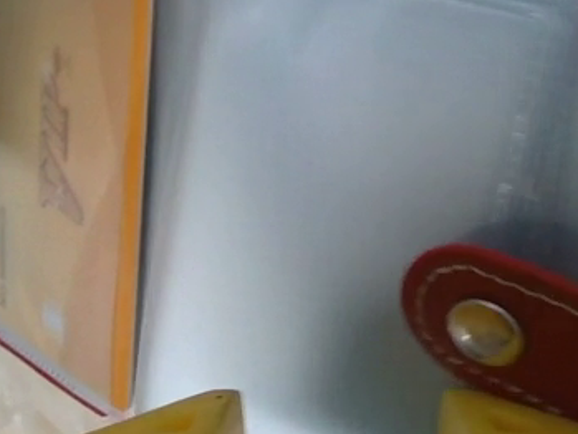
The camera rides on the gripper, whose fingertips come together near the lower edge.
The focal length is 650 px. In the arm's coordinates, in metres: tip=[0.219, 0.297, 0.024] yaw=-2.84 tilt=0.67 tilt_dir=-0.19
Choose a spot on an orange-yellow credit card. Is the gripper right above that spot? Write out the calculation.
Orange-yellow credit card: at (68, 12)
Where the gripper would land: (367, 404)
Error right in the picture ≈ -0.065 m
Error up in the picture ≈ 0.061 m
Picture right, in the arm's axes = (cos(yaw), sin(yaw)) = (cos(-2.84), sin(-2.84)) = (-0.955, -0.297)
Picture up, in the arm's axes = (-sin(yaw), cos(yaw)) = (0.297, -0.955)
Move = error right × picture right + error up × picture up = -0.065 × (-0.955, -0.297) + 0.061 × (0.297, -0.955) = (0.080, -0.039) m
New position = tip + move = (0.219, 0.297) + (0.080, -0.039) = (0.299, 0.258) m
Length of the move = √(0.080² + (-0.039)²) = 0.089 m
Lined up (within 0.02 m)? 0.089 ≥ 0.02, so no
